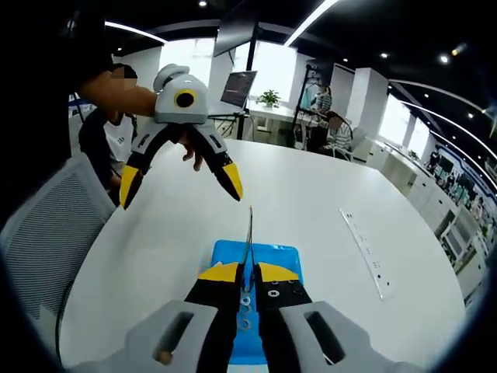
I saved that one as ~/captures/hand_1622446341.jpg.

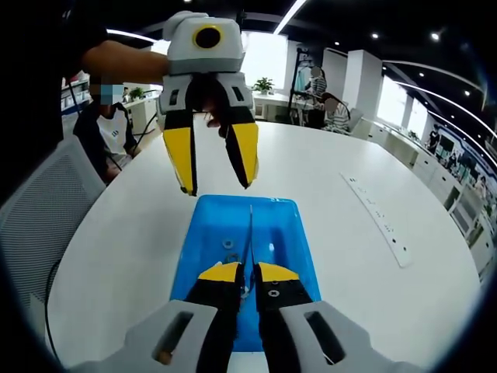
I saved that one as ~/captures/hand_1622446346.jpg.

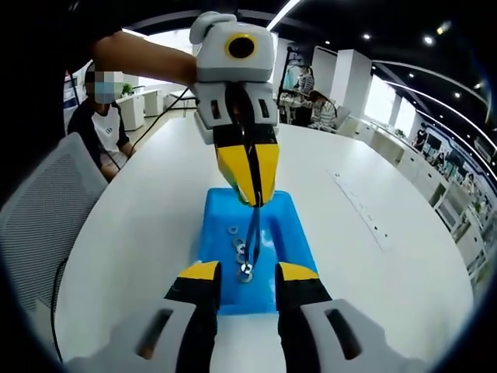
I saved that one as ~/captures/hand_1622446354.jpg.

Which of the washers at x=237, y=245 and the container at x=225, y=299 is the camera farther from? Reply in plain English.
The washers are the farther one.
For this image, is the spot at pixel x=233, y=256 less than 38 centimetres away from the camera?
yep
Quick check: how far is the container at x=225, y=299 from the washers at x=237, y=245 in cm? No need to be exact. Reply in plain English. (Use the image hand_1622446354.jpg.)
Somewhere around 8 centimetres.
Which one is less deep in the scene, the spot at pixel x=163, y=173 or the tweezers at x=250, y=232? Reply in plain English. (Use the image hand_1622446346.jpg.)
That's the tweezers at x=250, y=232.
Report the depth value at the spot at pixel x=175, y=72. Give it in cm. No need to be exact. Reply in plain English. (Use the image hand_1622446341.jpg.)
16 centimetres from the camera.
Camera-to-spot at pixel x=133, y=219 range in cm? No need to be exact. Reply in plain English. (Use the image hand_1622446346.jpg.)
I'd say 22 centimetres.
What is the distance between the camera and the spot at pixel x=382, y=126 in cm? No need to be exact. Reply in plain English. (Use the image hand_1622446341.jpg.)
Estimated at 330 centimetres.
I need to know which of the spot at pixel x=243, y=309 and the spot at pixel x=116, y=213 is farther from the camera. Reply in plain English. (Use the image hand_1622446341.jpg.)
The spot at pixel x=116, y=213.
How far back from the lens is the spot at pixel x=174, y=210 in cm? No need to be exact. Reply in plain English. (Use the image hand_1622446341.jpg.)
I'd say 33 centimetres.
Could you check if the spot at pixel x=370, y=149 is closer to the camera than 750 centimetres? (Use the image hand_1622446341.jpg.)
yep
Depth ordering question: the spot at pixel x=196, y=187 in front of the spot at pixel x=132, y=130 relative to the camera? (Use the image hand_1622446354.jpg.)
yep
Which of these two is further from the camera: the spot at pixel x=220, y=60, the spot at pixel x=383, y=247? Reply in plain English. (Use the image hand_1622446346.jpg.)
The spot at pixel x=383, y=247 lies farther out.
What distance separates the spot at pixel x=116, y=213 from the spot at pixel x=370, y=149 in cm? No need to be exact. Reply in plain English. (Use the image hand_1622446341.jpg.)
Straight line: 440 centimetres.
